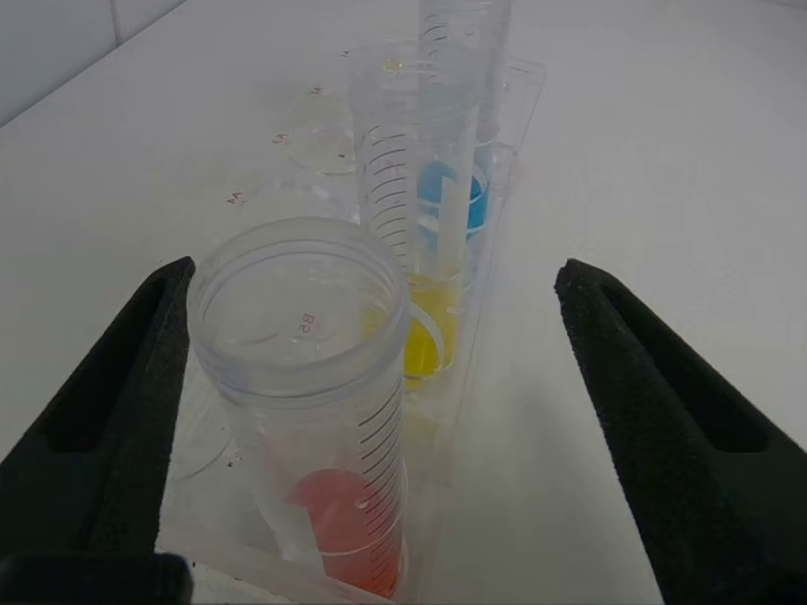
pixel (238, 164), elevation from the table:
0 mm
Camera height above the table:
182 mm
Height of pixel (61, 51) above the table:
16 mm
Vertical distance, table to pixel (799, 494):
121 mm
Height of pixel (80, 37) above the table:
17 mm
